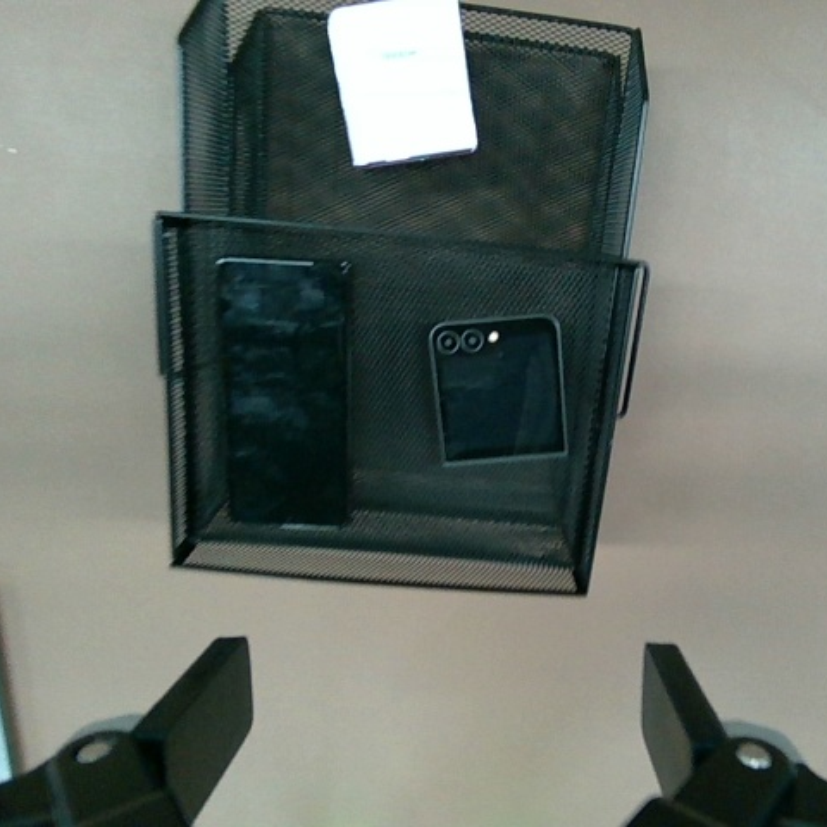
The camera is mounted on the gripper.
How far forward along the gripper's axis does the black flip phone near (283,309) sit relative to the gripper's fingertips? 21.3 centimeters
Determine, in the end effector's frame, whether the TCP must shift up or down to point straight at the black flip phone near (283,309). up
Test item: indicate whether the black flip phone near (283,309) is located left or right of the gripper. left
